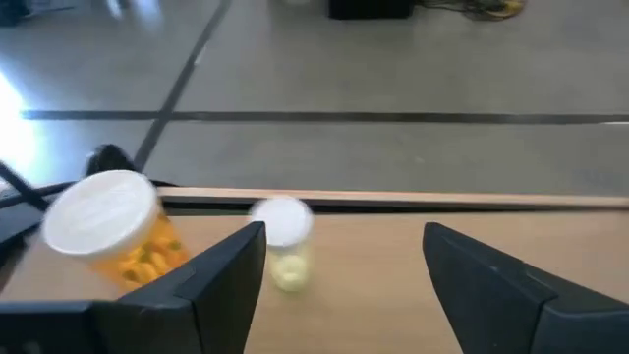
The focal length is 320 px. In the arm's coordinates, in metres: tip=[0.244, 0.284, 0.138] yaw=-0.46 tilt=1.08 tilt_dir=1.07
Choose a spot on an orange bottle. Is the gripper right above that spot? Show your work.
Orange bottle: pixel (116, 228)
Where the gripper would land: (326, 319)
Error right in the image ≈ -0.092 m
Error up in the image ≈ 0.015 m
Image right, in the arm's axes = (cos(yaw), sin(yaw)) = (cos(-0.46), sin(-0.46)) = (0.896, -0.444)
Image up, in the arm's axes = (-sin(yaw), cos(yaw)) = (0.444, 0.896)
Move = error right × image right + error up × image up = -0.092 × (0.896, -0.444) + 0.015 × (0.444, 0.896) = (-0.076, 0.054) m
New position = tip + move = (0.244, 0.284) + (-0.076, 0.054) = (0.168, 0.338) m
Length of the move = √((-0.076)² + 0.054²) = 0.093 m
Lined up (within 0.02 m)? 0.093 ≥ 0.02, so no
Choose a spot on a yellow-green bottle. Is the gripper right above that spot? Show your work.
Yellow-green bottle: pixel (283, 239)
Where the gripper would land: (326, 319)
Error right in the image ≈ -0.022 m
Error up in the image ≈ 0.013 m
Image right, in the arm's axes = (cos(yaw), sin(yaw)) = (cos(-0.46), sin(-0.46)) = (0.896, -0.444)
Image up, in the arm's axes = (-sin(yaw), cos(yaw)) = (0.444, 0.896)
Move = error right × image right + error up × image up = -0.022 × (0.896, -0.444) + 0.013 × (0.444, 0.896) = (-0.014, 0.021) m
New position = tip + move = (0.244, 0.284) + (-0.014, 0.021) = (0.230, 0.305) m
Length of the move = √((-0.014)² + 0.021²) = 0.025 m
Lined up (within 0.02 m)? 0.025 ≥ 0.02, so no
